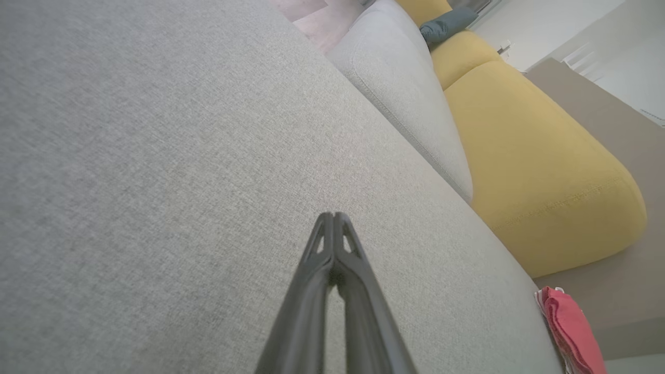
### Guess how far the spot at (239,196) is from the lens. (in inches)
6.4 inches or so.

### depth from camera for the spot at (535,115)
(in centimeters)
Estimated at 85.2 centimeters.

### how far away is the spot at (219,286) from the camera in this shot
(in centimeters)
13.4 centimeters or so.

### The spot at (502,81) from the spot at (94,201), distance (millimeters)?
I get 1446 millimeters.

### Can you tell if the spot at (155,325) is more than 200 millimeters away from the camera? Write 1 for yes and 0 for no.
0

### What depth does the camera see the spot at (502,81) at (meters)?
The camera is 1.128 meters from the spot at (502,81).

